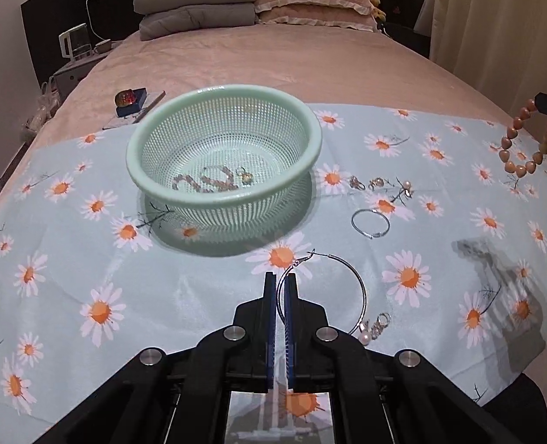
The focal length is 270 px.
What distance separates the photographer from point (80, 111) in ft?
1.63

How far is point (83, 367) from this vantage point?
0.568 feet

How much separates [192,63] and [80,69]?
105.6cm

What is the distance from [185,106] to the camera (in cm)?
31.8

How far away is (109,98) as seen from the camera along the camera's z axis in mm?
534

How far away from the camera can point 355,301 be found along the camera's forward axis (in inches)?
9.15

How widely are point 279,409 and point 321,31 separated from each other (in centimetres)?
136.7

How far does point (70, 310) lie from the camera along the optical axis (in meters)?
0.20

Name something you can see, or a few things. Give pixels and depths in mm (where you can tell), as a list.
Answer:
- kettle (75, 43)
- small silver hoop (370, 223)
- daisy cloth (191, 302): 225 mm
- small charm (213, 182): 317 mm
- pearl charm (365, 338)
- mint green mesh basket (139, 175)

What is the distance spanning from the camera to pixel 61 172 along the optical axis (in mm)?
339

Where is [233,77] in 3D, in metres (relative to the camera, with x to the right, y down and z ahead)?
(-0.094, -0.333, 0.550)

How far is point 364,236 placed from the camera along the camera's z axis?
0.909 ft

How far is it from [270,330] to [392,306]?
0.20 m

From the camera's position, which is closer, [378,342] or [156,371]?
[156,371]

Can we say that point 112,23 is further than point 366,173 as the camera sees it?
Yes

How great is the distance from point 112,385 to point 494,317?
1.144 feet

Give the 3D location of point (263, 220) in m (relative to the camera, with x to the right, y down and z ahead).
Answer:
(-0.011, -0.002, 0.289)

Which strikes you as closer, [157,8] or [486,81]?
[157,8]
